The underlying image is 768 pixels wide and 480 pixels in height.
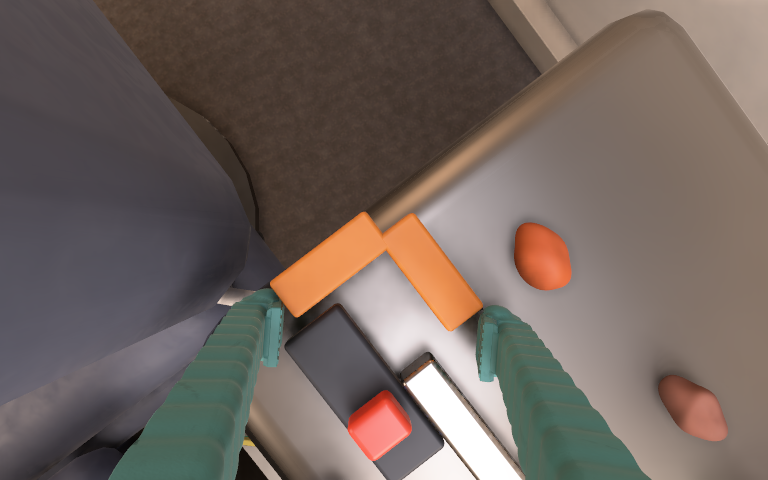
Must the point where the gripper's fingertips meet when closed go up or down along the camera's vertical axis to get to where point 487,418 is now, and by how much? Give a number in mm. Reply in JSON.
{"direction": "down", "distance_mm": 74}

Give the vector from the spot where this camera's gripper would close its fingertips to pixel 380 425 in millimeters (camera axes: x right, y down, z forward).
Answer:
(0, 56, -26)

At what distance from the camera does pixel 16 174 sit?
0.577ft

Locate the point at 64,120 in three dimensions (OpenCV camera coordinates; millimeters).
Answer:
(-172, -64, 224)

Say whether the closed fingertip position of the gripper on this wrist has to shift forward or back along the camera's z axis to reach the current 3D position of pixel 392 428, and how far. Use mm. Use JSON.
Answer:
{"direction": "back", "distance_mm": 26}

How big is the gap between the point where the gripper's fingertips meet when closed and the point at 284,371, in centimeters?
8.4

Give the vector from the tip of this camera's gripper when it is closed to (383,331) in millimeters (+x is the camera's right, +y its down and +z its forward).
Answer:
(2, 5, 22)

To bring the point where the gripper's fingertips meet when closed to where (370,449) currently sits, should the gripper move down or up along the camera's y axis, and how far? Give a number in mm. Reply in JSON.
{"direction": "down", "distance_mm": 71}

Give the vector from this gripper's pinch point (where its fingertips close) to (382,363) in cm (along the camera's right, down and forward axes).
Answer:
(0.1, 2.3, 0.0)

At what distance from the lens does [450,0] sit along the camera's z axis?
4.645ft

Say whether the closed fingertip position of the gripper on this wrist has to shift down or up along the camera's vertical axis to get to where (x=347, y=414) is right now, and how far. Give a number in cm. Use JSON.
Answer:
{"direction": "down", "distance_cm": 5.9}

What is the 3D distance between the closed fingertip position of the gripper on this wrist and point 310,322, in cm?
5.2

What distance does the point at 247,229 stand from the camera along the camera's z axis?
1.632ft

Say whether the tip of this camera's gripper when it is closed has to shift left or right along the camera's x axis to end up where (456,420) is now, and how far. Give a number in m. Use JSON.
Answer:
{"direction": "right", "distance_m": 0.054}

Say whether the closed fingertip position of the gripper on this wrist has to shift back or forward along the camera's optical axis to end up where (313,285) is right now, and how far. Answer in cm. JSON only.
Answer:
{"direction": "back", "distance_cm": 2.5}

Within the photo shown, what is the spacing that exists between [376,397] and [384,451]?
33 mm

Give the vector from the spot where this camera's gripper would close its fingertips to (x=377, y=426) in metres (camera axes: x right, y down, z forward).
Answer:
(-0.002, 0.056, -0.026)

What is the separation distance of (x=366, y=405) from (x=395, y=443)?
1.20 inches

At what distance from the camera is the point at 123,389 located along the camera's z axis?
22.64 inches

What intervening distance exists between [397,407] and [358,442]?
3.3cm
